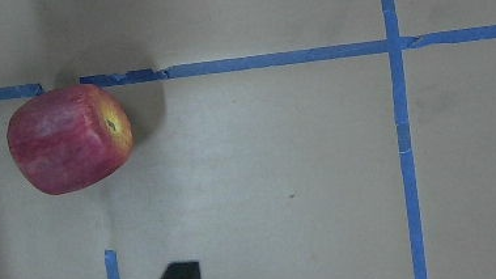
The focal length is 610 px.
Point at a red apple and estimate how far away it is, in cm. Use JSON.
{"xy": [68, 136], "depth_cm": 42.4}
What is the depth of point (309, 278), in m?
0.486
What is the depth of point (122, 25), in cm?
47.9
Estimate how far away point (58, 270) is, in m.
0.496
